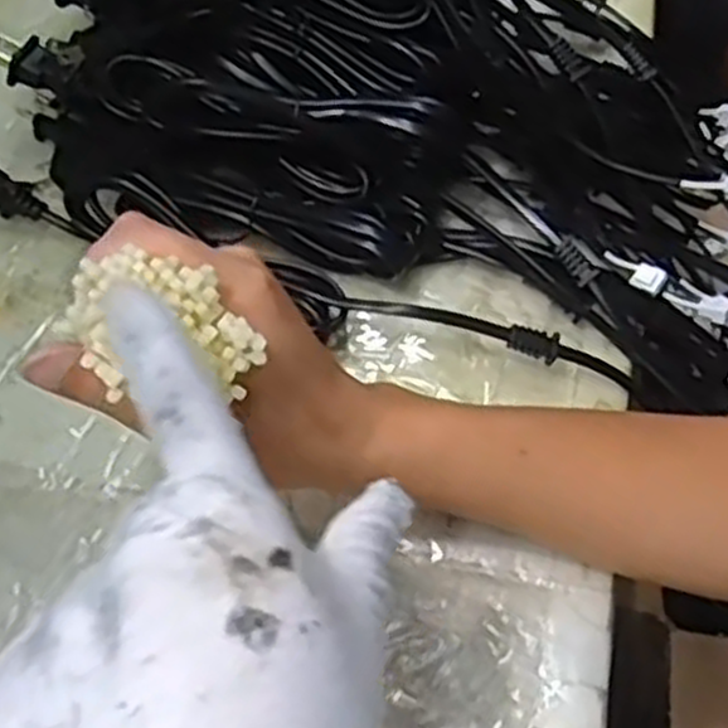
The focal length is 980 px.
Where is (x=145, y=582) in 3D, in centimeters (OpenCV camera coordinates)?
(-4.9, 4.9, 23.0)

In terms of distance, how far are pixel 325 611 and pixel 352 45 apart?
31.0cm

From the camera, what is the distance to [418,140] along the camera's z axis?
0.446 m

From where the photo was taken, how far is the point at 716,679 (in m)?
0.649

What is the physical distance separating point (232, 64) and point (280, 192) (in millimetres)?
71

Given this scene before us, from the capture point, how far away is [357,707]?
223mm

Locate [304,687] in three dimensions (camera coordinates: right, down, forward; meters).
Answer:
(-0.012, 0.068, 0.216)

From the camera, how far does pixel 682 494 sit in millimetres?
368

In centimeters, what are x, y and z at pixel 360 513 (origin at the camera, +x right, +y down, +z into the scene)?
(0.0, 4.2, 28.3)

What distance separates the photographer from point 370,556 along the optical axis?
27.3 centimetres

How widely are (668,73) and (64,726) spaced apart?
0.488 metres

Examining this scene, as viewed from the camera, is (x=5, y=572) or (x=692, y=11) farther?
(x=692, y=11)

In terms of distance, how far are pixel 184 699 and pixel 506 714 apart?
19.3 cm

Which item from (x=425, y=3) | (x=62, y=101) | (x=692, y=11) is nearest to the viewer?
(x=425, y=3)

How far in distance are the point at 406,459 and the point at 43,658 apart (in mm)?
154

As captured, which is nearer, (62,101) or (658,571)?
(658,571)

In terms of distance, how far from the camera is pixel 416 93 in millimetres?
459

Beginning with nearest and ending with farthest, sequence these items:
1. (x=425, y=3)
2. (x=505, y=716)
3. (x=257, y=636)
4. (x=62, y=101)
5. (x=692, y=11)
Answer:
(x=257, y=636) < (x=505, y=716) < (x=425, y=3) < (x=62, y=101) < (x=692, y=11)

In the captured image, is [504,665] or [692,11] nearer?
[504,665]

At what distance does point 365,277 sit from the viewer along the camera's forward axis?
476 millimetres

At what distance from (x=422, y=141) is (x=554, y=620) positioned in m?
0.217

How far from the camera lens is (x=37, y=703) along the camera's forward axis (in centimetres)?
22.2

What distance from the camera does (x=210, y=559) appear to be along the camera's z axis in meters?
0.230
